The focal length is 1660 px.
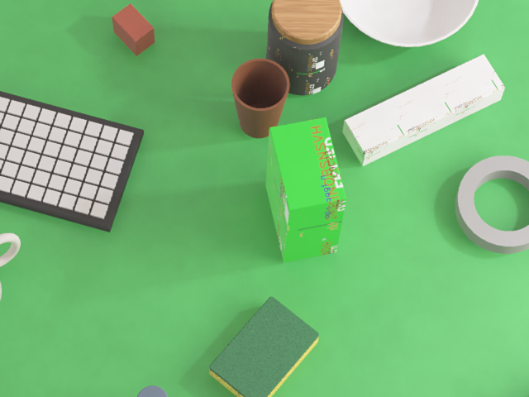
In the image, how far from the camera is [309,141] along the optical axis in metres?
1.77

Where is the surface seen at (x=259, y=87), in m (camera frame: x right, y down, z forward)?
(-0.006, -0.129, 1.931)

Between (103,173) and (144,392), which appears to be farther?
(103,173)

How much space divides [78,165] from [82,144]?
2.5 cm

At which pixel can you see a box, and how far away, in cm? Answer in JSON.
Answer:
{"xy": [304, 189], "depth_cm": 175.2}

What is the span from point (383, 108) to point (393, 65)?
8.4 centimetres

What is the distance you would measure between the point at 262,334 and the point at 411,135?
299 millimetres

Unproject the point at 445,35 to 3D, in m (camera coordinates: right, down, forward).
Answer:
(0.214, -0.192, 1.952)

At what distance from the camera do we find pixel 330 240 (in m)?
1.86

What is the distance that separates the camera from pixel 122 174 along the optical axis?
75.36 inches

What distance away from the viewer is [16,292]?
1.87 metres

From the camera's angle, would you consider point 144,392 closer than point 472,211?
Yes

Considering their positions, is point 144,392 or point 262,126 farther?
point 262,126

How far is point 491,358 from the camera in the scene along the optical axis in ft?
6.09

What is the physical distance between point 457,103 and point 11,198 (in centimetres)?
52.8

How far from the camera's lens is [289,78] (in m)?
1.93

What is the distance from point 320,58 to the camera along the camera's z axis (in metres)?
1.89

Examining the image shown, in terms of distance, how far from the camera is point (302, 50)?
1.86 metres
